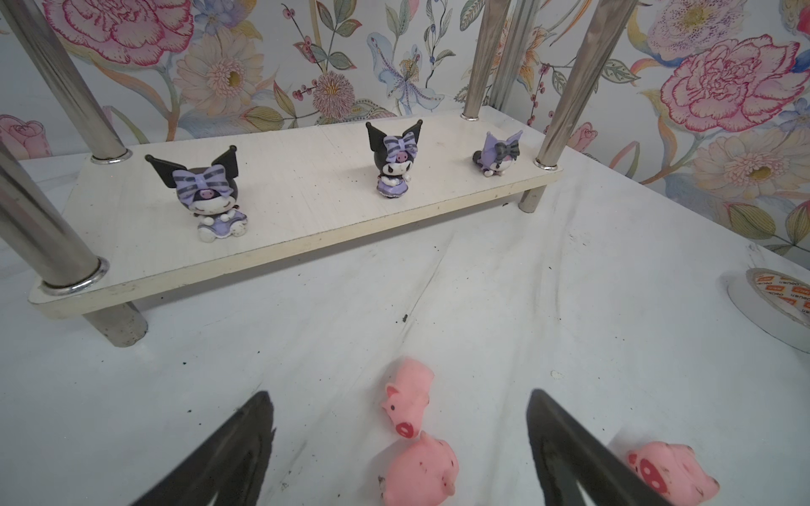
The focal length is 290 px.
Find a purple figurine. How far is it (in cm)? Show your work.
Location: (499, 153)
Edge pixels: (485, 141), (514, 160)
Apparent span = sqrt((514 - 485)**2 + (160 - 141)**2) = 35 px
Physical span ~ 3.9 cm
Depth = focal length * physical span / apparent span = 290 * 3.9 / 35 = 32.3 cm
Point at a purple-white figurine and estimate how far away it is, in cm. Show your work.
Location: (395, 148)
Edge pixels: (394, 135), (398, 197)
Apparent span = sqrt((398 - 394)**2 + (197 - 135)**2) = 62 px
Physical span ~ 5.6 cm
Depth = focal length * physical span / apparent span = 290 * 5.6 / 62 = 26.2 cm
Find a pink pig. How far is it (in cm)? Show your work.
Location: (409, 397)
Edge pixels: (386, 391), (428, 404)
Apparent span = sqrt((428 - 386)**2 + (404 - 391)**2) = 44 px
Physical span ~ 2.9 cm
Depth = focal length * physical span / apparent span = 290 * 2.9 / 44 = 19.1 cm
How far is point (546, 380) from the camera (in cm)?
23.8
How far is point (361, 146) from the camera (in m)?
0.355
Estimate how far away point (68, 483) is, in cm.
16.2
